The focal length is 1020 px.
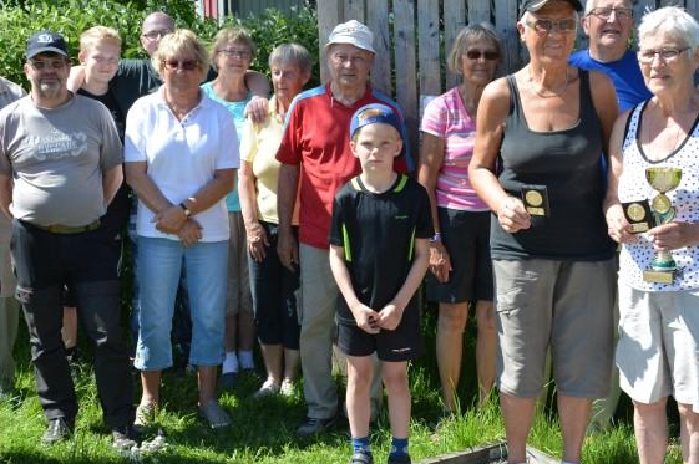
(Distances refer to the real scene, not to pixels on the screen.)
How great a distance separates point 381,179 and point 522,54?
1767 millimetres

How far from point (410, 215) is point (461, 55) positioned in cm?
116

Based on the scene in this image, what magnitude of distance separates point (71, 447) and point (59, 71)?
6.16 feet

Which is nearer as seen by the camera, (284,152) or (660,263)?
(660,263)

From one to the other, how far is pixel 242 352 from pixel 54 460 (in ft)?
5.70

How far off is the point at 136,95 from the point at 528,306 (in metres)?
2.91

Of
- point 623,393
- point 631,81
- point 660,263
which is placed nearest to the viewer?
point 660,263

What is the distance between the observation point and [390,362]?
460cm

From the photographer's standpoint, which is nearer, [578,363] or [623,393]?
[578,363]

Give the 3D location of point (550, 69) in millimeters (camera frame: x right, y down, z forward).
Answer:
(817, -665, 4136)

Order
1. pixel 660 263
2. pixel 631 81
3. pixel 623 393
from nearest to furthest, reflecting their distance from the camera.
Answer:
pixel 660 263 → pixel 631 81 → pixel 623 393

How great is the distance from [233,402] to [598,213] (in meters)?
2.61

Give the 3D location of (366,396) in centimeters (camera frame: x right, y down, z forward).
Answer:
(8, 75, 463)

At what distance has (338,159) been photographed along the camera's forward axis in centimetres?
521

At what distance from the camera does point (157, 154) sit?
17.3 ft

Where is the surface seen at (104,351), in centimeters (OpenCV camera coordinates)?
(-123, 60, 512)

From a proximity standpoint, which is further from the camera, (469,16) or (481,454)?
(469,16)

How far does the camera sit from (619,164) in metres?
4.01

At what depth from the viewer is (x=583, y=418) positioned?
14.4ft

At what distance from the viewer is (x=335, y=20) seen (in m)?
5.98

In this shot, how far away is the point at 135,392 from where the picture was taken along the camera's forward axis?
19.7 ft

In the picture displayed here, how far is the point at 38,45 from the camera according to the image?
497 cm

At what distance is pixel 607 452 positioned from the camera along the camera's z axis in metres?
4.73
